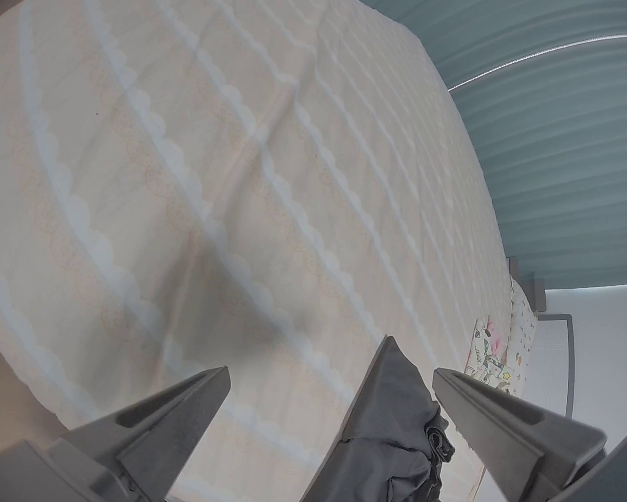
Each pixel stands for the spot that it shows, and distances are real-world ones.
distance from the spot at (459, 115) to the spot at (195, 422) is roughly 125.7 cm
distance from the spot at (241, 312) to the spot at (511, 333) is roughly 139.1 cm
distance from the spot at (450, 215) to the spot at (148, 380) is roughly 55.7 cm
